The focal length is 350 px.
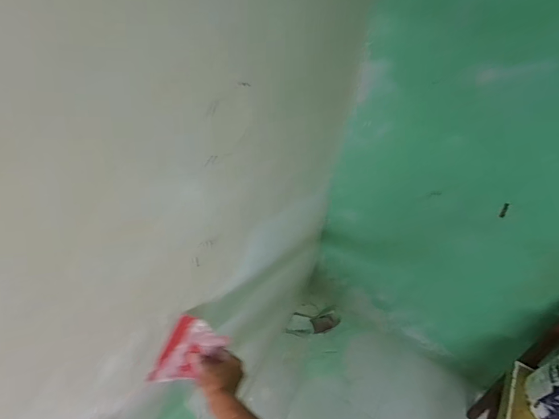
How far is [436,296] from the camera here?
1.416 meters

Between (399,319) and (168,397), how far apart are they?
987 mm

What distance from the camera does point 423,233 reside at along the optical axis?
1306 mm

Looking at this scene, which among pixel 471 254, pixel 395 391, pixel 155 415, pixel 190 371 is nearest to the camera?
pixel 190 371

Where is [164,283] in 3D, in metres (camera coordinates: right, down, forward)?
(-0.175, 0.113, 0.533)

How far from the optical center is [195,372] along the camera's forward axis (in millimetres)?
636

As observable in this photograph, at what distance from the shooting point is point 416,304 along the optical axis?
149.9 cm

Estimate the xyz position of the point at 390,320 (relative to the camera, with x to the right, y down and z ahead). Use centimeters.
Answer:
(45.3, 45.1, 143.2)

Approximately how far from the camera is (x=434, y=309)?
145.0cm

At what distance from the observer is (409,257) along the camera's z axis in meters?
1.420

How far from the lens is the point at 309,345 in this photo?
1.443 m

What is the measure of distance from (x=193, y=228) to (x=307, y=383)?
1.092 metres

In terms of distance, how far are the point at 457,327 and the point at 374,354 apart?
0.349m

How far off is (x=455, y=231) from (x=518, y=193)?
36.1 cm

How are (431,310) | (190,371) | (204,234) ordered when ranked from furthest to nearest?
(431,310) > (190,371) > (204,234)

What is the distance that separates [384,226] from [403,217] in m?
0.095

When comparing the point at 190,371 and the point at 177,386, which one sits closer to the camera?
the point at 190,371

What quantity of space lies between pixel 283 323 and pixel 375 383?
41.7cm

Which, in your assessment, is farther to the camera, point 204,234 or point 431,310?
point 431,310

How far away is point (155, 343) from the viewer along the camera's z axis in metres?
0.570

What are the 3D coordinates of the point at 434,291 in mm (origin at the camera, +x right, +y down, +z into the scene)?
(622, 331, 1414)

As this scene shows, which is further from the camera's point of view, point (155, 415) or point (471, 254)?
point (471, 254)

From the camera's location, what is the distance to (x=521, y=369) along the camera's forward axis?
3.466ft
